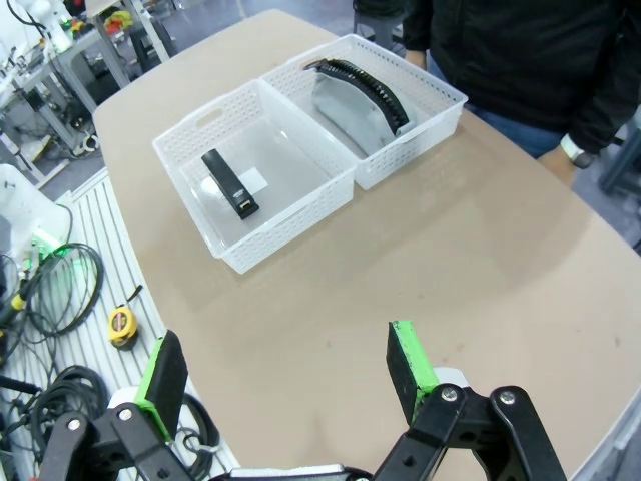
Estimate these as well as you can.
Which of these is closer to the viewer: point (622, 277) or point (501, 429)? point (501, 429)
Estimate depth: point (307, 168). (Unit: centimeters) about 56.4 centimetres
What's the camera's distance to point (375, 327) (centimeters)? about 42.9 centimetres
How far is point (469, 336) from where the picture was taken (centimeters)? about 39.6 centimetres
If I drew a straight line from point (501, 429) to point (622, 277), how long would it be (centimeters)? about 43.0 centimetres
